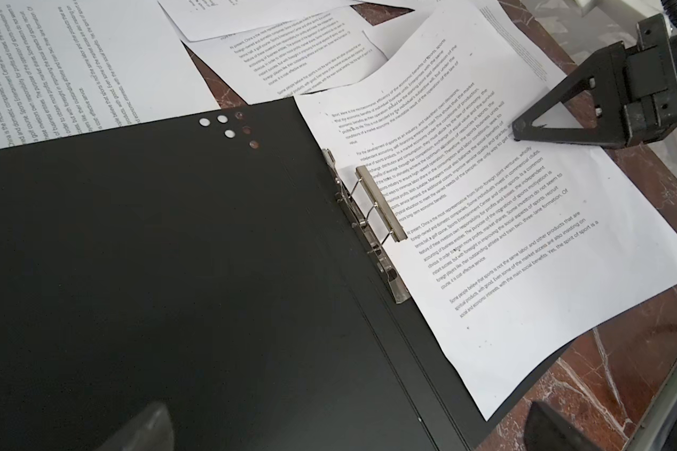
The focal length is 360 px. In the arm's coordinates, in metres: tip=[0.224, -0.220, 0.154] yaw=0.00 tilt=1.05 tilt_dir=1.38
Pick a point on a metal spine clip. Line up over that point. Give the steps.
Metal spine clip: at (357, 216)
Where the gripper would land: (263, 444)
Error right in the image ≈ 0.058 m
Error up in the image ≈ 0.151 m
Image right, in the arm's axes = (cos(yaw), sin(yaw)) = (cos(0.00), sin(0.00)) = (1.000, 0.000)
Image up, in the arm's axes = (-sin(yaw), cos(yaw)) = (0.000, 1.000)
Move = error right × image right + error up × image up = 0.058 × (1.000, 0.000) + 0.151 × (0.000, 1.000) = (0.058, 0.151) m
Target = tip + move = (0.224, -0.220) + (0.058, 0.151) = (0.282, -0.069) m
Length of the move = √(0.058² + 0.151²) = 0.162 m
Lined up to begin with (within 0.02 m)? 0.162 ≥ 0.02, so no
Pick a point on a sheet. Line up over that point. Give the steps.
Sheet: at (539, 245)
Where the gripper would land: (263, 444)
Error right in the image ≈ 0.224 m
Error up in the image ≈ 0.144 m
Image right, in the arm's axes = (cos(yaw), sin(yaw)) = (cos(0.00), sin(0.00)) = (1.000, 0.000)
Image up, in the arm's axes = (-sin(yaw), cos(yaw)) = (0.000, 1.000)
Move = error right × image right + error up × image up = 0.224 × (1.000, 0.000) + 0.144 × (0.000, 1.000) = (0.224, 0.144) m
Target = tip + move = (0.224, -0.220) + (0.224, 0.144) = (0.448, -0.076) m
Length of the move = √(0.224² + 0.144²) = 0.266 m
Lined up to begin with (within 0.02 m)? 0.266 ≥ 0.02, so no
